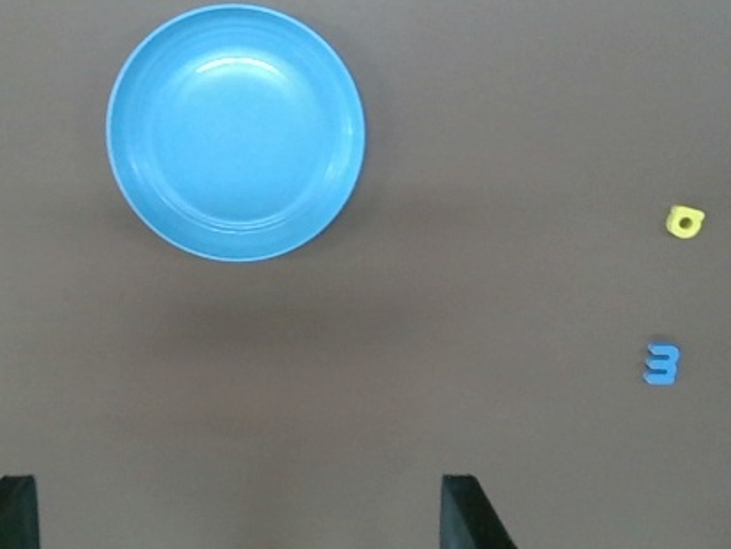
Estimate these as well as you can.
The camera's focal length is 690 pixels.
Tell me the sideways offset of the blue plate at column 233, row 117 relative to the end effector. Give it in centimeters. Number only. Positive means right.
-3.0

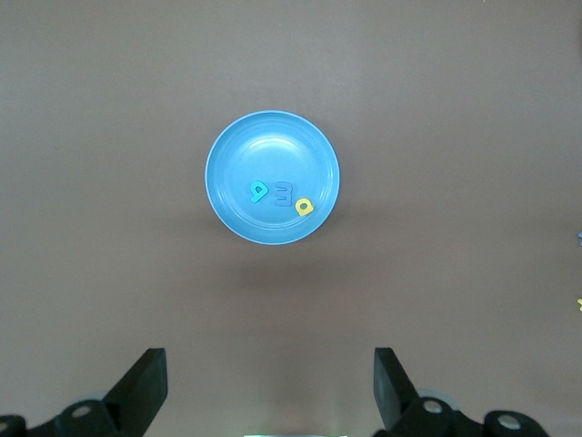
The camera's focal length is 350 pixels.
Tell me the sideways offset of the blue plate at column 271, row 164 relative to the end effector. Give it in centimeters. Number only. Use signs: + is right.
-2.4

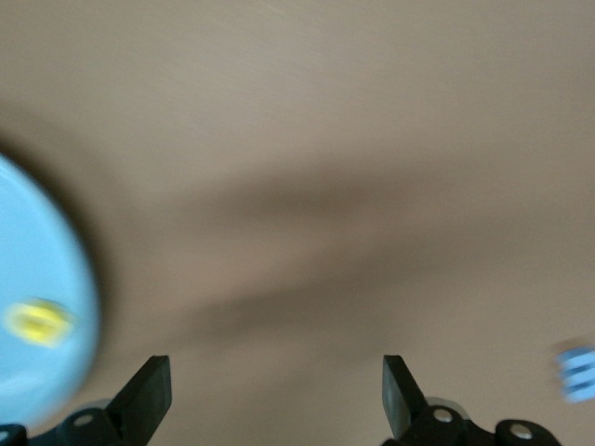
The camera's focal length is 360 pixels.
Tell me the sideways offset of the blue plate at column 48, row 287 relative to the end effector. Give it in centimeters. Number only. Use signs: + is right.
-13.7

